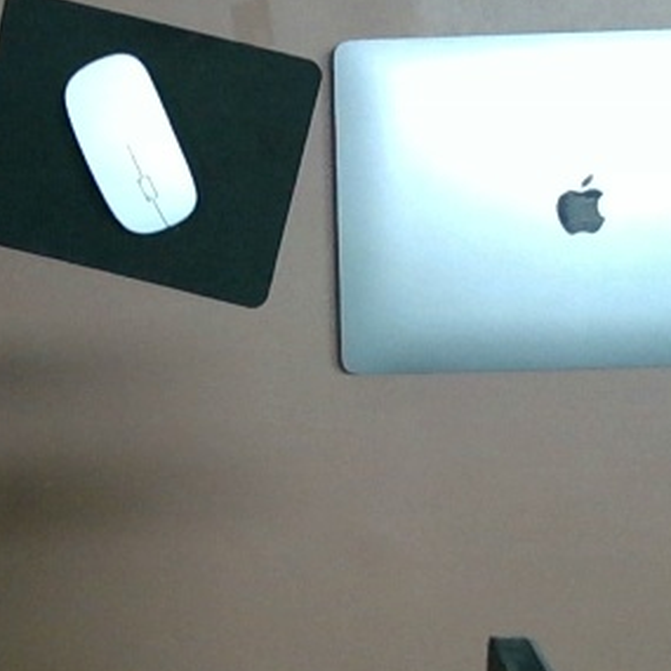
How long is the white mouse in actual size? In centimeters, please. Don't use digits. -> eleven centimetres
how wide the white mouse is? In centimeters, please. Don't use digits. -> six centimetres
How far do you reckon the laptop located at column 563, row 201 is from the white mouse located at column 123, row 130? In centimeters, please. Don't use digits. -> twenty-eight centimetres
What's the depth to the black mousepad? In centimeters, please. Don't use digits. -> fifty-eight centimetres
